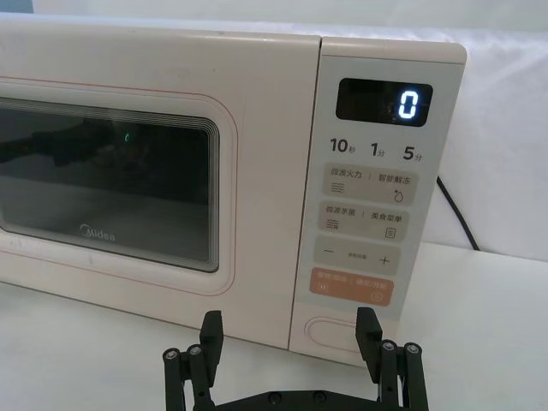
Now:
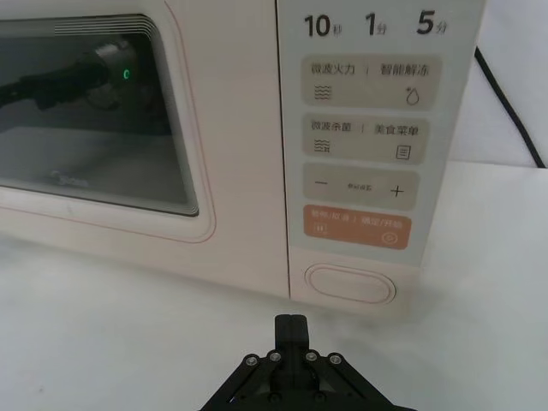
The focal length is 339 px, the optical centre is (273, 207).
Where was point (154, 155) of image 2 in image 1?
[188, 219]
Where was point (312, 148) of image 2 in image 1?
[325, 225]
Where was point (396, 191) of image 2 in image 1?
[384, 260]
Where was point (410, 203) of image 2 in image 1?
[393, 270]
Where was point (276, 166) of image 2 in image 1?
[294, 236]
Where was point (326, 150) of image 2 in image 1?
[335, 227]
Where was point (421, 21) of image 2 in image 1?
[406, 152]
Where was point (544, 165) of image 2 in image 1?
[478, 248]
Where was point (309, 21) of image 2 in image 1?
[333, 142]
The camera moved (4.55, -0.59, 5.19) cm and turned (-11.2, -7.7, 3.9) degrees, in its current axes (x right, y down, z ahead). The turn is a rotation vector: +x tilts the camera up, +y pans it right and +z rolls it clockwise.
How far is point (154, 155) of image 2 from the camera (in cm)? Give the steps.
Same point in image 1: (188, 219)
Lens distortion: small
With the camera's turn undone = (188, 219) rotated by (11.2, 7.7, -3.9) degrees = (233, 157)
Shift in x = 233 - 154 = 79 px
Pixels from centre = 233 - 273 = -40 px
Depth = (focal length × move right - pixels from centre × move ahead) / shift = (339 × 4.55 - (-40) × 5.19) / 79 = (1542.45 - (-207.6)) / 79 = 1750.05 / 79 = 22.2 cm
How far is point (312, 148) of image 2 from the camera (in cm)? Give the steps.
Same point in image 1: (325, 225)
Lens distortion: small
With the camera's turn undone = (325, 225) rotated by (11.2, 7.7, -3.9) degrees = (373, 153)
Shift in x = 373 - 312 = 61 px
Pixels from centre = 373 - 273 = 100 px
Depth = (focal length × move right - pixels from centre × move ahead) / shift = (339 × 4.55 - 100 × 5.19) / 61 = (1542.45 - 519) / 61 = 1023.45 / 61 = 16.8 cm
